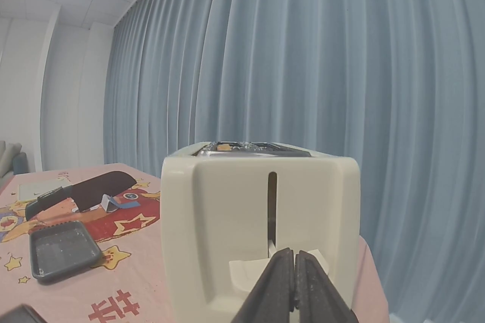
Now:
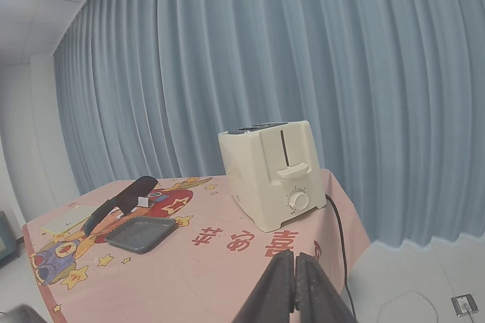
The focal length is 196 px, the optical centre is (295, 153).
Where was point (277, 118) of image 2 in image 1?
[311, 141]
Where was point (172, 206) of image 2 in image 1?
[127, 224]
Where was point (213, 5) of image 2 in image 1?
[268, 2]
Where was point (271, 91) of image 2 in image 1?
[312, 106]
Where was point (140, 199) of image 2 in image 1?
[104, 198]
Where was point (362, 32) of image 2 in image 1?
[434, 56]
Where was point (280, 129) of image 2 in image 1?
[271, 169]
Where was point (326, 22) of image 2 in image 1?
[392, 38]
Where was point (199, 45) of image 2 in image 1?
[245, 43]
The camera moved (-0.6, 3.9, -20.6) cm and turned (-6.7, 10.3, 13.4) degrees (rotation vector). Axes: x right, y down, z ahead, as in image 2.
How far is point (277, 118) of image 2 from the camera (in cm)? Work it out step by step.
Match in image 1: (311, 141)
Lens distortion: small
Without the rotation = (311, 141) rotated by (6.7, -10.3, -13.4) degrees = (270, 118)
Shift in x = 270 - 277 = -7 px, too small to triangulate
Depth by eye: about 105.4 cm
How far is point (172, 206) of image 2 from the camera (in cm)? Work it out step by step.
Match in image 1: (127, 224)
Lens distortion: too large to triangulate
Depth by eye: about 44.8 cm
